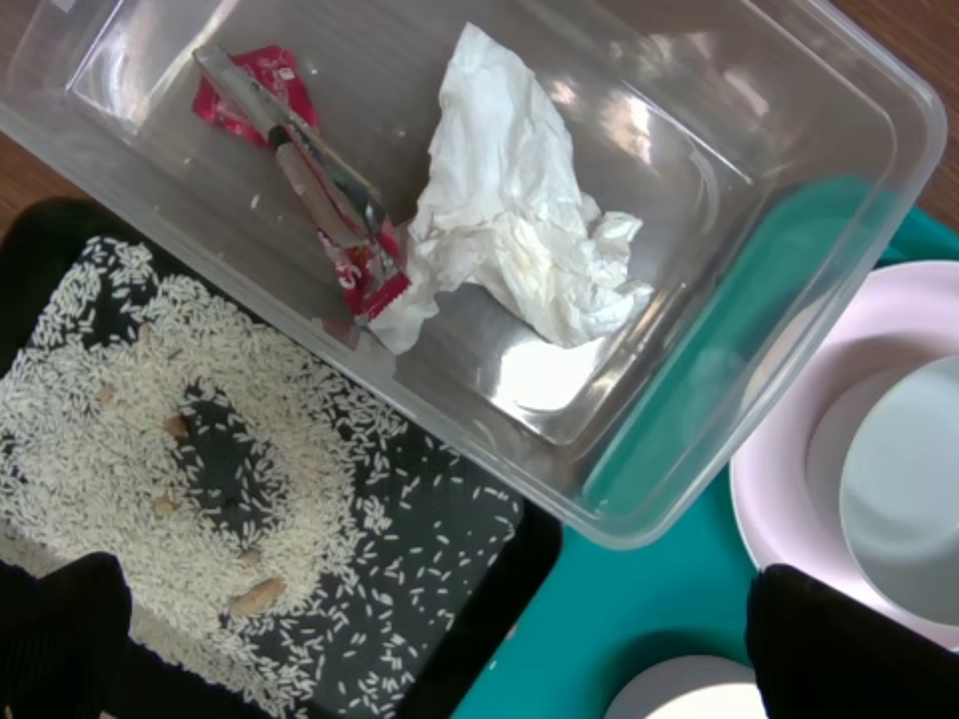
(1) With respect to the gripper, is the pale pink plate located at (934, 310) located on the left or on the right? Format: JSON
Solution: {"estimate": "right"}
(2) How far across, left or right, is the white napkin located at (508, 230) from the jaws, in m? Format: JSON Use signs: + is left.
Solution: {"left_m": -0.027}
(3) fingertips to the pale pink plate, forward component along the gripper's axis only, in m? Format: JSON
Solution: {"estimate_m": 0.216}
